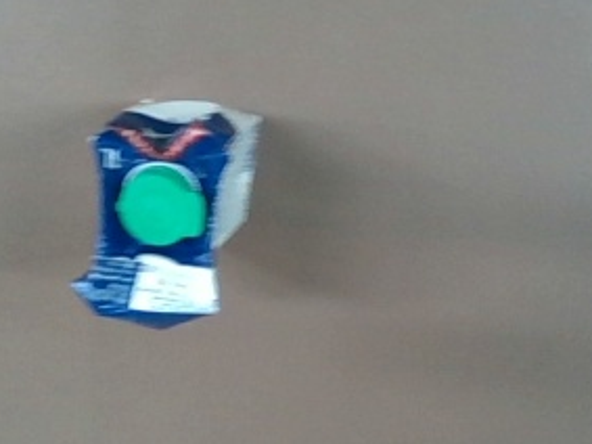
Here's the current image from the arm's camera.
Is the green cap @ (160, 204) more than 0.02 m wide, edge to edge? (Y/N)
Y
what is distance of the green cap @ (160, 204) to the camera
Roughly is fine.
0.34 m
